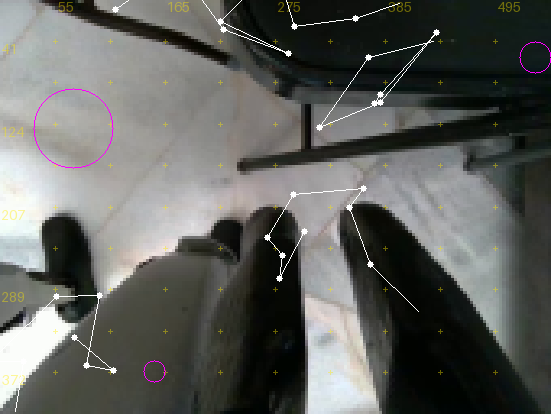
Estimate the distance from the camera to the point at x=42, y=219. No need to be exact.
Roughly 0.62 meters.
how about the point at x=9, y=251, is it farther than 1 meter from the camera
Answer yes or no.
No.
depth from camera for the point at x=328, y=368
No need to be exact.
Roughly 0.65 meters.
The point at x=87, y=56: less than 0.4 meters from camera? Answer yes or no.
No.
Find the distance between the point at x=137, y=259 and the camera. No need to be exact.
Roughly 0.62 meters.
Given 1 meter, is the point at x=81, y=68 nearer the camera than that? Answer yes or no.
Yes.
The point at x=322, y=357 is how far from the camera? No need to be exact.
Roughly 0.65 meters.
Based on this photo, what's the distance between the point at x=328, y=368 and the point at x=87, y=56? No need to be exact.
Roughly 0.71 meters.
